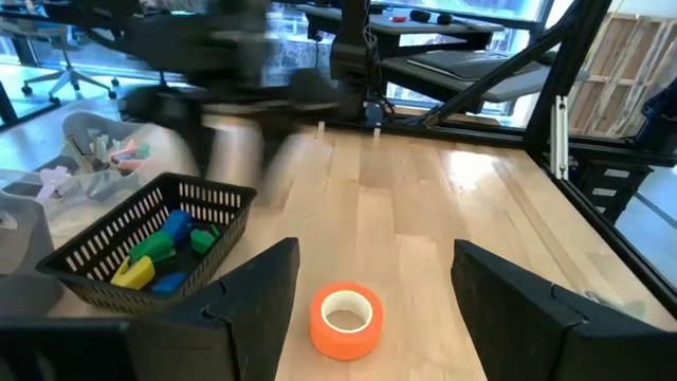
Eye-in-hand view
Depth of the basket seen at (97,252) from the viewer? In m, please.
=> 0.299 m
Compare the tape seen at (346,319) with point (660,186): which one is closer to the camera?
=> the tape seen at (346,319)
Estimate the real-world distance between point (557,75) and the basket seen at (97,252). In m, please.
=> 0.719 m
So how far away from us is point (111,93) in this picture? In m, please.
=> 2.881 m
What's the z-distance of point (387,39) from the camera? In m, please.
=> 0.955 m
